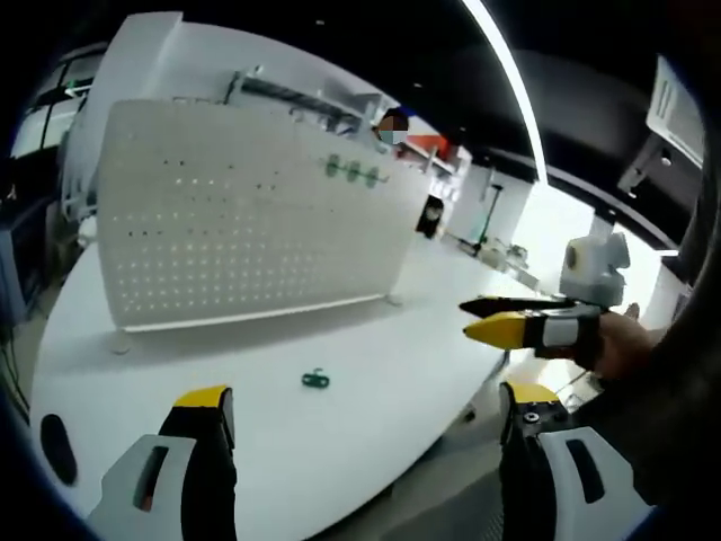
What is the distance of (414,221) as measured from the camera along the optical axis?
2.101 feet

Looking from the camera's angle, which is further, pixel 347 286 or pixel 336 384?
pixel 347 286

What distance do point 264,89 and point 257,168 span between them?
2.361m

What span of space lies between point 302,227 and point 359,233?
147 mm

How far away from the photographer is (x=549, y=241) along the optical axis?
13.140 feet

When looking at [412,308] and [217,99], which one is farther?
[217,99]

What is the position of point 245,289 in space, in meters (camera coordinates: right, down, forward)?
(-0.219, 0.025, 0.402)

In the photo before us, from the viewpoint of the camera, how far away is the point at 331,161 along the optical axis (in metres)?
0.394

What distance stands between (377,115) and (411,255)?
219.1 cm

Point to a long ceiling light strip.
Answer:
[515, 80]

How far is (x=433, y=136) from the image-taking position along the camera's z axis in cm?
398.8

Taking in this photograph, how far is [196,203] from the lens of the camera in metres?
0.276

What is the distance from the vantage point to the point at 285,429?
25.5cm

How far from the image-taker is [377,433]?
29.2 centimetres

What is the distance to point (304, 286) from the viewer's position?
0.497 meters

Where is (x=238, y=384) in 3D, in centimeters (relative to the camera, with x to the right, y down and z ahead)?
(-18.5, 16.1, 29.1)

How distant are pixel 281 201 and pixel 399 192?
0.294 metres

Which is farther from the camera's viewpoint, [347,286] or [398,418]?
[347,286]
